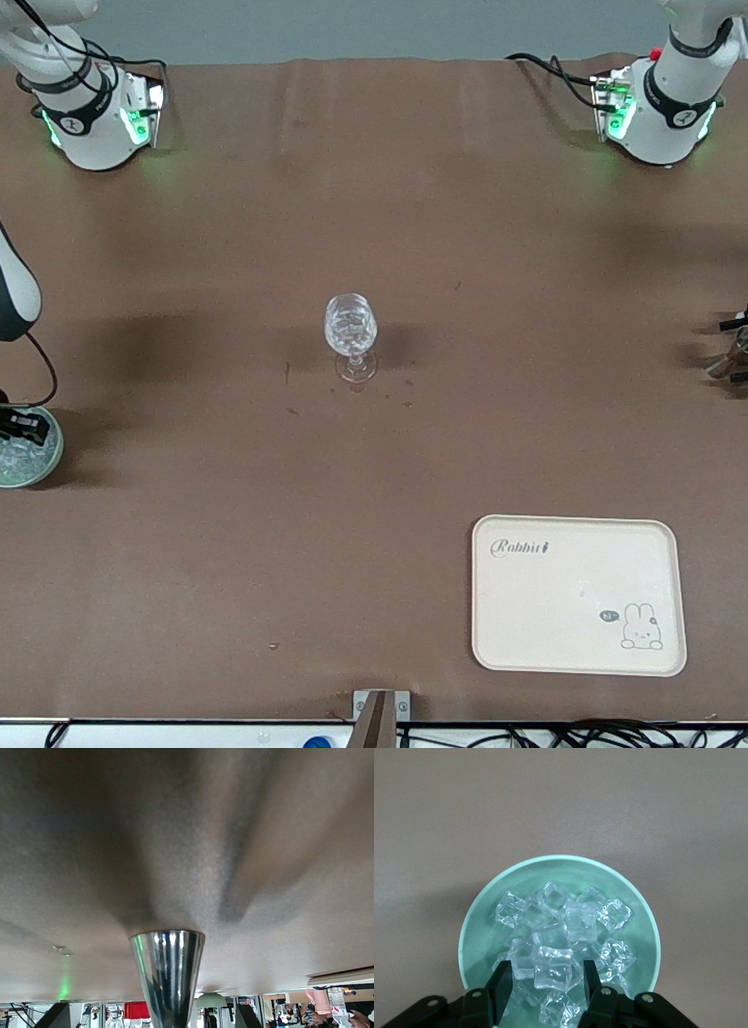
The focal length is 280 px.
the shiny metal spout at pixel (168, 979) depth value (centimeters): 13.8
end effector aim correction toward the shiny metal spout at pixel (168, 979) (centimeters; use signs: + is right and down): [0.9, -3.3]
